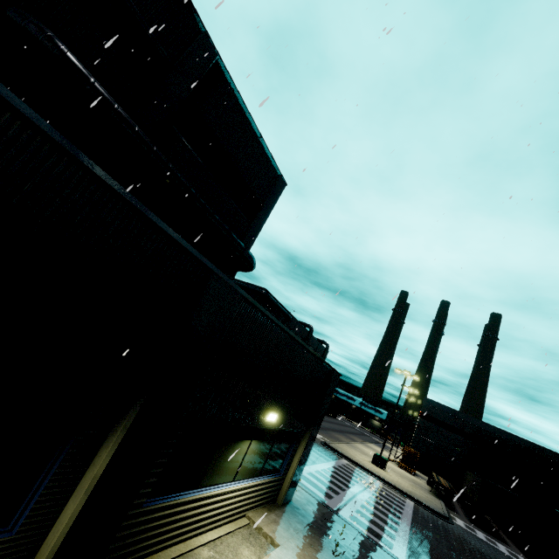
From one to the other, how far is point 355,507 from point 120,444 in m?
15.0

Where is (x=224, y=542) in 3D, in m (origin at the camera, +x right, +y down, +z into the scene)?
(-1.31, 6.33, 6.71)

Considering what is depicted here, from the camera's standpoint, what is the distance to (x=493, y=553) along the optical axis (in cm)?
1875

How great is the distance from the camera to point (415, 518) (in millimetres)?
17641

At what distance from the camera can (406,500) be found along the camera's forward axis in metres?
21.2

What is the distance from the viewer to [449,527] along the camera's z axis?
19812 millimetres

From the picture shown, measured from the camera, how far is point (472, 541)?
18.9 metres

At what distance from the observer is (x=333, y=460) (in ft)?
72.5

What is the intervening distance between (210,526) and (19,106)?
857 centimetres

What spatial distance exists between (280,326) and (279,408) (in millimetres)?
3090

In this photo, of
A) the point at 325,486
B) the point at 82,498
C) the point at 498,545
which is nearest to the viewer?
the point at 82,498

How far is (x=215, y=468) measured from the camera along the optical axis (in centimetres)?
654

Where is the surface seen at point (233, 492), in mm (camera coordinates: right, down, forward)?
(-1186, 5502, 7230)

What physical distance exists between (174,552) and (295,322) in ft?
179

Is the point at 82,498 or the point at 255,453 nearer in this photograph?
the point at 82,498

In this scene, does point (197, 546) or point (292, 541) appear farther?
point (292, 541)

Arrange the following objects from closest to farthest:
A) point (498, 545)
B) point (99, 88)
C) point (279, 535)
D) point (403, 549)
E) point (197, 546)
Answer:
point (197, 546) → point (279, 535) → point (99, 88) → point (403, 549) → point (498, 545)

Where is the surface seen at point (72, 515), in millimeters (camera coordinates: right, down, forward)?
(-2702, 3091, 3656)

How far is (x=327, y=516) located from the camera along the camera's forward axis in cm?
1069

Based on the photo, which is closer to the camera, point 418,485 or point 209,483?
point 209,483

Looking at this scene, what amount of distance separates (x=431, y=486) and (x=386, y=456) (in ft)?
30.1

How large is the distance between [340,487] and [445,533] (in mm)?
8272

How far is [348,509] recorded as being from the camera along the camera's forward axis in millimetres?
13305
